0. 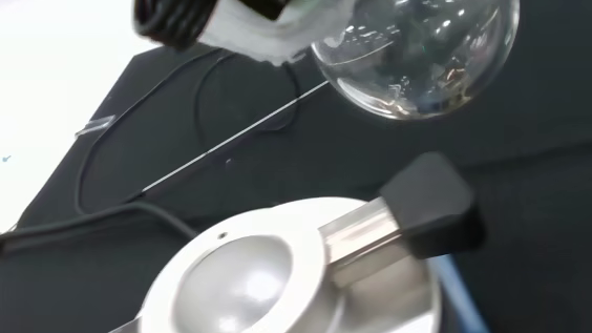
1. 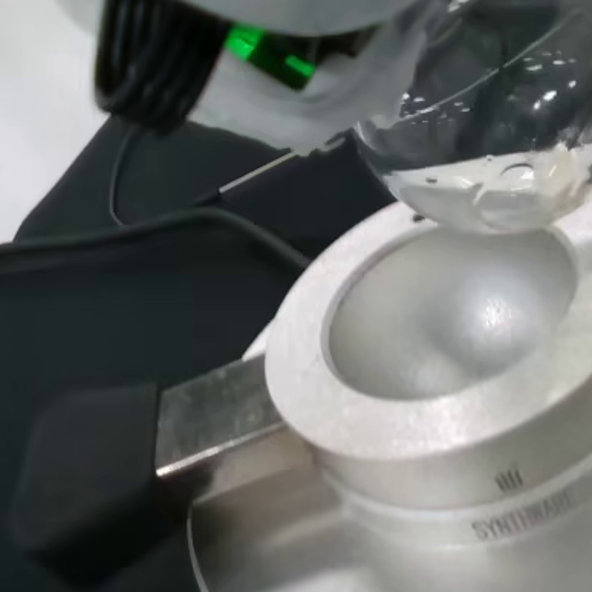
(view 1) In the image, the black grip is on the left.
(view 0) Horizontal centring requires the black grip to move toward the left.
